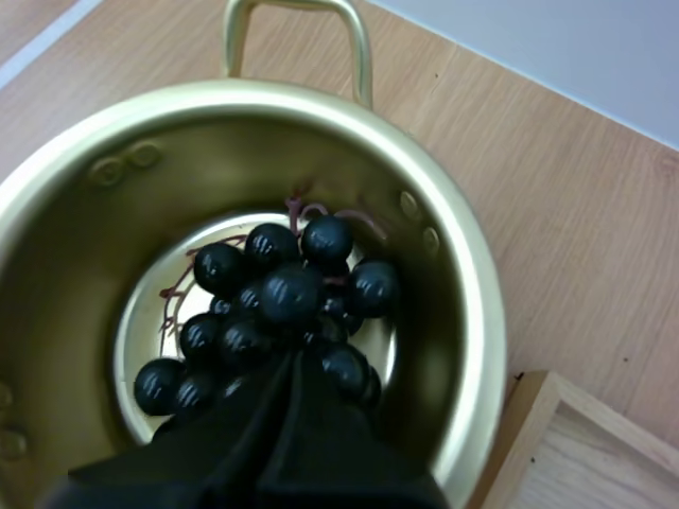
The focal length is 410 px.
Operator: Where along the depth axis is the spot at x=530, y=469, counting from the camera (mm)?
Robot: 160 mm from the camera.
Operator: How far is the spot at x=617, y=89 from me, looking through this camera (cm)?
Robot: About 22.6 cm from the camera.
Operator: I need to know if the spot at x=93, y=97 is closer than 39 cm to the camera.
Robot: yes
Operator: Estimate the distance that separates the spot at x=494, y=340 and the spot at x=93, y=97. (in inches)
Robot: Close to 9.6 in.
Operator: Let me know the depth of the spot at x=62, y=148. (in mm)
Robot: Roughly 137 mm from the viewpoint.
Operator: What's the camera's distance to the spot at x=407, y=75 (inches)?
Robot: The depth is 9.2 in.
